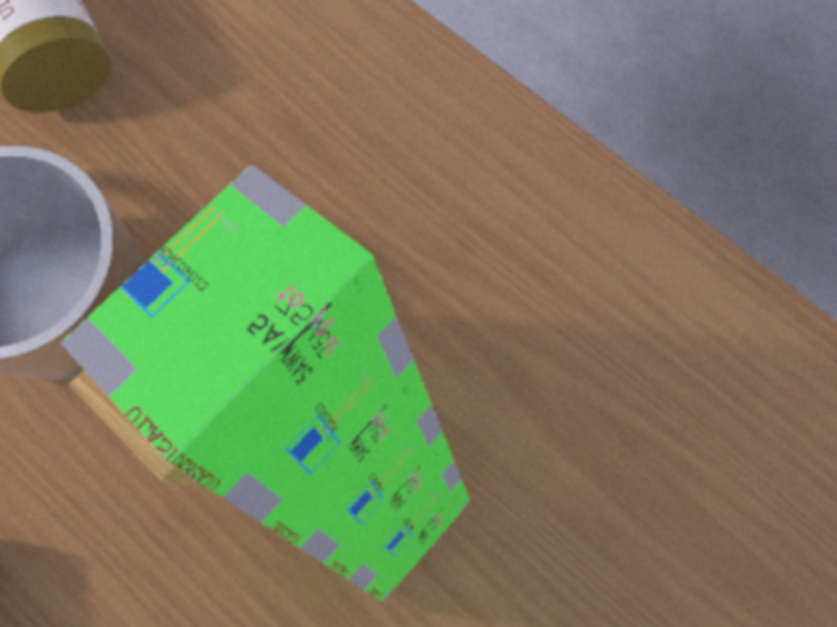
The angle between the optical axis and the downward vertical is 15°.
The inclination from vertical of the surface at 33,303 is 90°.
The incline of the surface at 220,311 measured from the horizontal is 17°.
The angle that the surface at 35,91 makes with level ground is 90°.
